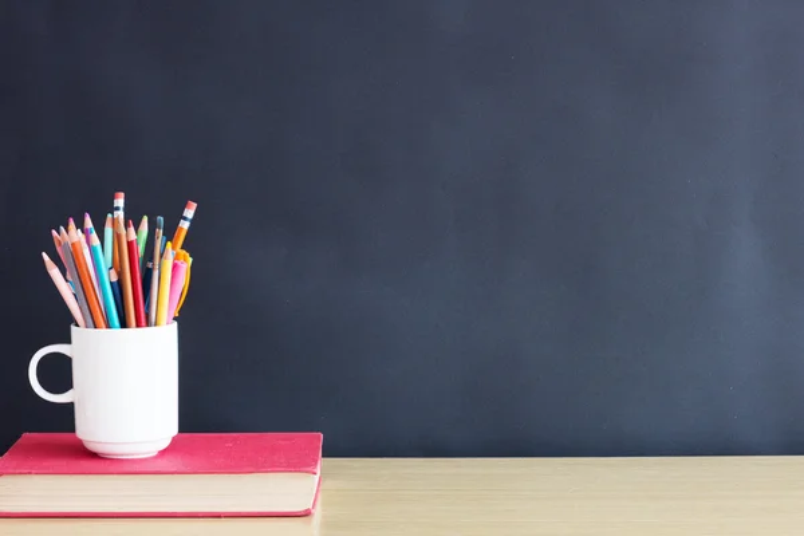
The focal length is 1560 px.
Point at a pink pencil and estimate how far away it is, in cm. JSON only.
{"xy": [63, 290], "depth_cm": 115.6}
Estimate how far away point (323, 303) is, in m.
1.31
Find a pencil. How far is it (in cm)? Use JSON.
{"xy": [125, 272], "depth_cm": 114.8}
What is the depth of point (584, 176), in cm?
131.0
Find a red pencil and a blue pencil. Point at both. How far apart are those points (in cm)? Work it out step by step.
Red pencil: at (136, 276), depth: about 115.3 cm
Blue pencil: at (115, 292), depth: about 116.0 cm
Difference across the image: about 2.0 cm
Depth difference = 116.0 - 115.3 = 0.7 cm
Distance = sqrt(difference across the image^2 + depth difference^2) = sqrt(2.0^2 + 0.7^2) = 2.1 cm
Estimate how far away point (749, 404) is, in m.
1.32
